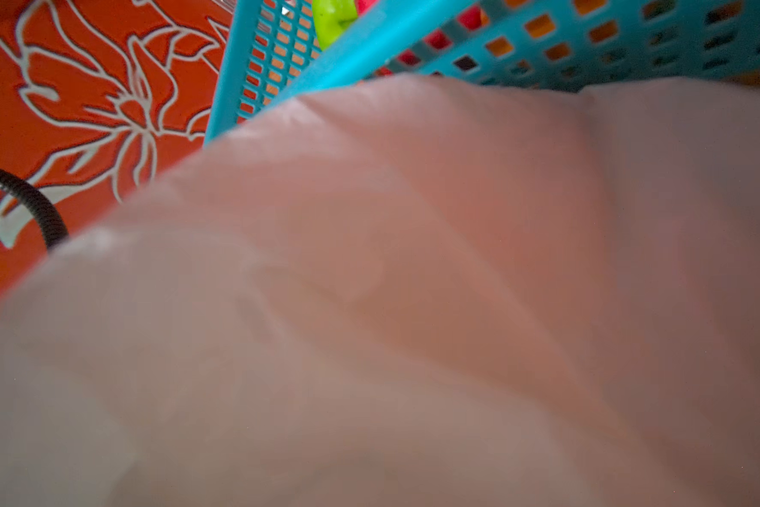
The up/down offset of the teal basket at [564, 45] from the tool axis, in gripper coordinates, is 98 mm up.
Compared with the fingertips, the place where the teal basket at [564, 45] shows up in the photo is higher.
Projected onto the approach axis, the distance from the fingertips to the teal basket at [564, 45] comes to 30 mm.
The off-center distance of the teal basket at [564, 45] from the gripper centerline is 45 mm right.
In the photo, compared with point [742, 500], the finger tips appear higher.
